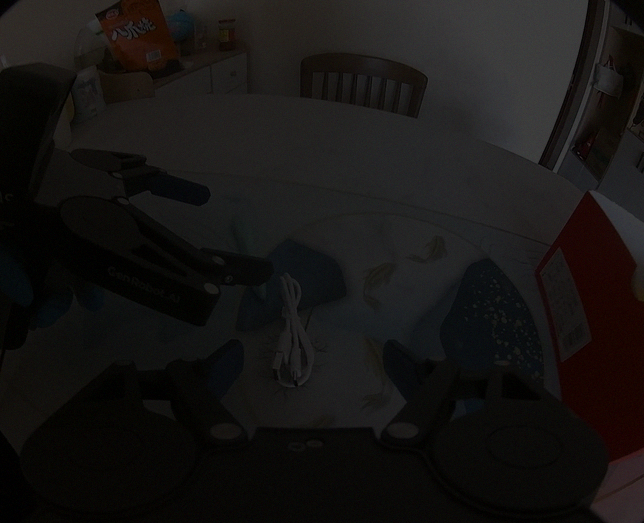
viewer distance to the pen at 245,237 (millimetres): 241
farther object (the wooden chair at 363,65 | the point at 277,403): wooden chair at 363,65
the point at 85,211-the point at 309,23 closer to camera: point at 85,211
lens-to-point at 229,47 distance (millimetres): 844
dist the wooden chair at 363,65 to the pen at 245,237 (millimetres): 946
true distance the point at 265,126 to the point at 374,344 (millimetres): 355
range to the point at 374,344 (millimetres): 192
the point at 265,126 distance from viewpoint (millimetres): 399
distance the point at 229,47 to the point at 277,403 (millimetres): 1188
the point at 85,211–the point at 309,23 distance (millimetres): 1127
